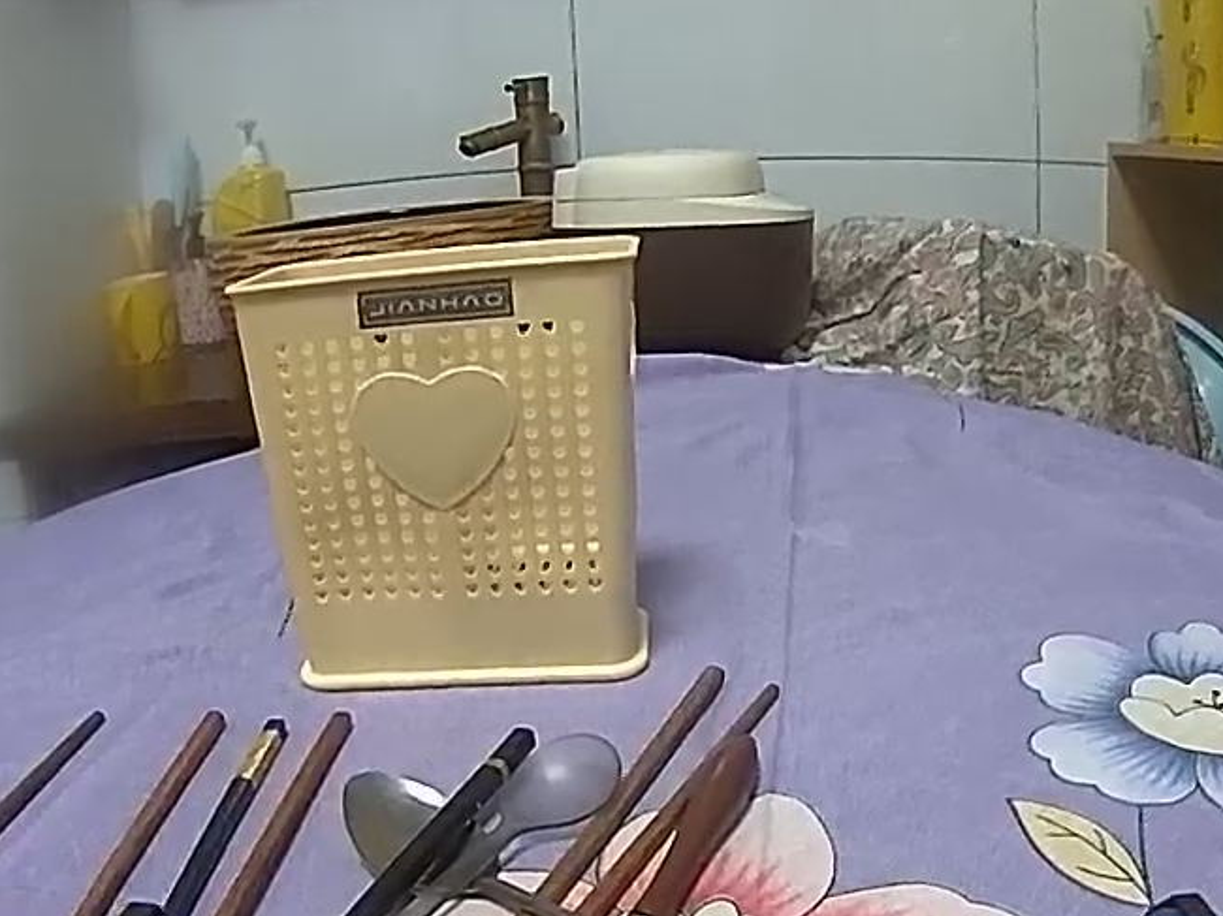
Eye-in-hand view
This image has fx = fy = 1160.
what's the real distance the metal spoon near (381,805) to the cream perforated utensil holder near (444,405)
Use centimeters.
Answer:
Just about 13.9 centimeters.
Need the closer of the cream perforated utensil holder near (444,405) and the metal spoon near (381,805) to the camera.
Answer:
Should be the metal spoon.
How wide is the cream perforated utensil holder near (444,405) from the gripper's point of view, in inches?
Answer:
Something like 5.2 inches.
